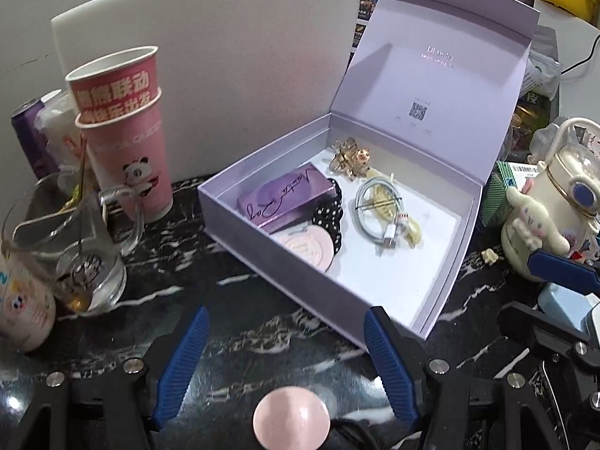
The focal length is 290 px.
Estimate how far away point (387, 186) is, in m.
0.287
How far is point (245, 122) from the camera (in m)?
0.318
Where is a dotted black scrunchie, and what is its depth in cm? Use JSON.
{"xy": [328, 211], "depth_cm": 27.0}
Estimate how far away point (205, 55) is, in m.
0.243
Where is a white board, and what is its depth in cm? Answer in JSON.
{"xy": [210, 59], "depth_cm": 24.8}
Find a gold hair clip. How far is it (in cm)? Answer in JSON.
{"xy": [350, 160], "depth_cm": 34.0}
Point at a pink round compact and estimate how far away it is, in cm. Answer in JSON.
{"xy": [308, 247], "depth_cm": 24.7}
